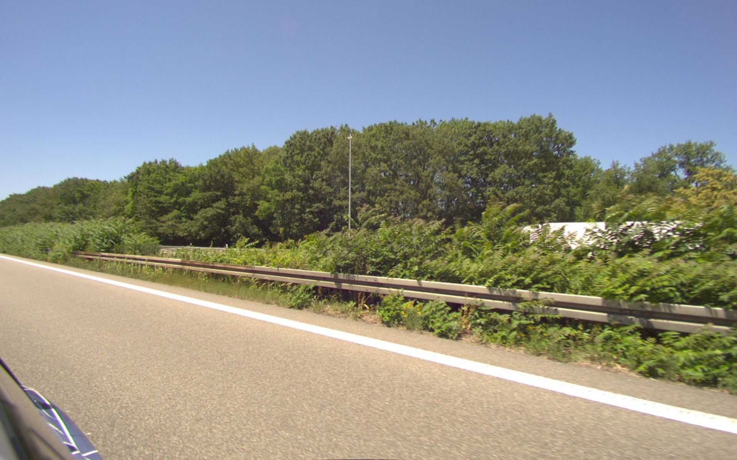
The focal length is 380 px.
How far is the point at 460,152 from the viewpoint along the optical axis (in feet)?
196

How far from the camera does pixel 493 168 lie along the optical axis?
58.7 m

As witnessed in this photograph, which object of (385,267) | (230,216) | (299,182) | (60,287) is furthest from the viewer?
(230,216)

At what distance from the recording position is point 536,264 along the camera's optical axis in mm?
5357

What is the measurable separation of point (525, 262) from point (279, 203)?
59787 millimetres

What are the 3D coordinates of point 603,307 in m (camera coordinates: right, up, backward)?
(3.00, -0.95, -4.76)

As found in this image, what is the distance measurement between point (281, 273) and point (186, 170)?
78700 millimetres

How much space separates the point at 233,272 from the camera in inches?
401

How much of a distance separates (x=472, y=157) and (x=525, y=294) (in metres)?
56.7

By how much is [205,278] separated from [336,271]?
5492 millimetres

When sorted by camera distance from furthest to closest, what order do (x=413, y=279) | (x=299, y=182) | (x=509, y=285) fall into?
(x=299, y=182), (x=413, y=279), (x=509, y=285)

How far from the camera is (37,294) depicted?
9900 mm

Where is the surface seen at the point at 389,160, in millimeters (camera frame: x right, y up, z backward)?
(4238, 10767, -61811)

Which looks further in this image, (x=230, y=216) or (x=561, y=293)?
(x=230, y=216)

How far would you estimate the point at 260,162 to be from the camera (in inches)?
2976

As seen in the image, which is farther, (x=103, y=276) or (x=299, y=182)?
(x=299, y=182)

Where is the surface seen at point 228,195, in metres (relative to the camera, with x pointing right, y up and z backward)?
(-26.72, 6.41, -76.02)

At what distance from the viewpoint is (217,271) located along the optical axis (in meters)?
10.7

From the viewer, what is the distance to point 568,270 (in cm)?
508

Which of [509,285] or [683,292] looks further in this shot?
[509,285]

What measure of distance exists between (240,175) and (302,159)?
14674mm

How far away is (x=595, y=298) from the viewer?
15.6ft

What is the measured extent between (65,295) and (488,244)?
10.3m
